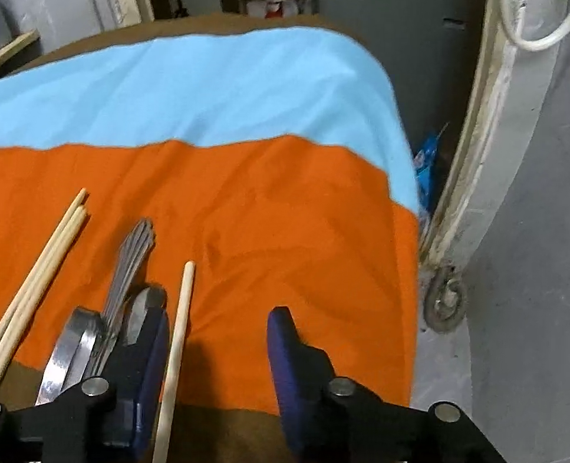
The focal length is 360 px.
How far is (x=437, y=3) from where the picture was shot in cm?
79.1

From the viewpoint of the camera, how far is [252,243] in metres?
0.172

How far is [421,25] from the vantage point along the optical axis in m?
0.846

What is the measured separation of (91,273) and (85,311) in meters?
0.033

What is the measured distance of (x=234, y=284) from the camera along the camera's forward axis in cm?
15.8

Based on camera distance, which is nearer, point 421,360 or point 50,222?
point 50,222

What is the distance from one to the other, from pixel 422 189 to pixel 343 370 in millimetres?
954

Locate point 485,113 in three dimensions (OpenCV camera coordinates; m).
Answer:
(0.430, -0.237, 0.647)

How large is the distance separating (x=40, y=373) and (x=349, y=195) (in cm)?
17.7

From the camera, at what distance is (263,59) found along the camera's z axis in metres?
0.268

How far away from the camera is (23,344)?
0.427 feet

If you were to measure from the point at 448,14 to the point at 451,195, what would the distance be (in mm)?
510

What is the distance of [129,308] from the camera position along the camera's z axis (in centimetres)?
14.8

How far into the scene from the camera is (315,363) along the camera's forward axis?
9.4 centimetres

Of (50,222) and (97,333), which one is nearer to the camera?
(97,333)

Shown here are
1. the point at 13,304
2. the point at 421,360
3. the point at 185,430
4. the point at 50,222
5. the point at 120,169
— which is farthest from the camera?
the point at 421,360

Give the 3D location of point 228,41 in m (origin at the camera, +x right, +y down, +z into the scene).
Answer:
(-0.044, -0.170, 0.289)
